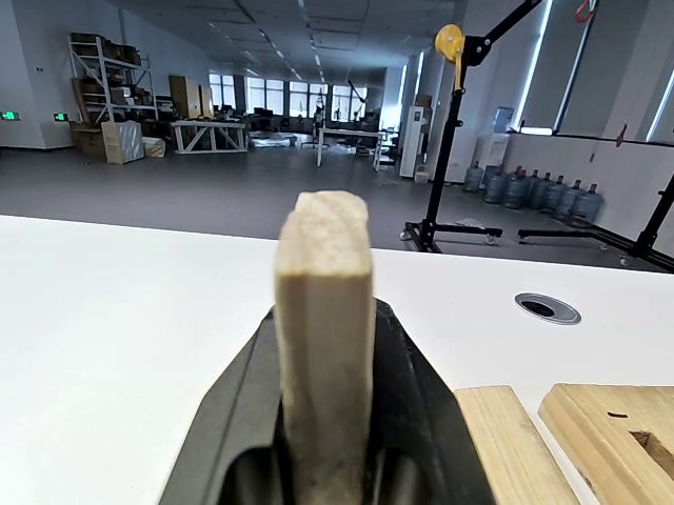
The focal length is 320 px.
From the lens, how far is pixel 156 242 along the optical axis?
39.4 centimetres

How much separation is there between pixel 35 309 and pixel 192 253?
15.1 centimetres

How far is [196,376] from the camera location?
208 mm

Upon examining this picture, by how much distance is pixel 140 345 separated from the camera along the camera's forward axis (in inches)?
8.98

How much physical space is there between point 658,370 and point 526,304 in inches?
4.27

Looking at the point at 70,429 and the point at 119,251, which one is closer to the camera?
the point at 70,429

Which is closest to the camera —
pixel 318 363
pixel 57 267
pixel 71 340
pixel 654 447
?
pixel 318 363

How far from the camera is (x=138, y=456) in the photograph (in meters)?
0.158

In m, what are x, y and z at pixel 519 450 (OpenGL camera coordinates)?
(0.085, -0.082, -0.150)

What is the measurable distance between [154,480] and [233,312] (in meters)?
0.139

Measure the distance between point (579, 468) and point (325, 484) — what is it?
168 mm

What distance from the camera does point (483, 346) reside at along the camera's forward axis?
0.259 meters

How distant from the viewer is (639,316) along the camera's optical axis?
1.063ft

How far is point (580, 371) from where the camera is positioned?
9.49 inches

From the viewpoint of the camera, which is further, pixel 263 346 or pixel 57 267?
pixel 57 267

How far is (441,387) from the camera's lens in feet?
0.208

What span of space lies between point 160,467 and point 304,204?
15.9 cm

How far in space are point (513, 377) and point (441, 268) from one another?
0.180 metres

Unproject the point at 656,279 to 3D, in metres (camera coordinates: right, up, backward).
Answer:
(0.417, -0.005, -0.415)

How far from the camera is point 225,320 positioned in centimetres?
26.2

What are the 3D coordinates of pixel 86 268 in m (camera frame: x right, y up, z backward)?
(-0.251, 0.007, -0.322)

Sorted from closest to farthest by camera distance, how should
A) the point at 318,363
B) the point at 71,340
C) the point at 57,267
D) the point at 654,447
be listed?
the point at 318,363 → the point at 654,447 → the point at 71,340 → the point at 57,267

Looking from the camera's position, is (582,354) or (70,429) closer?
(70,429)
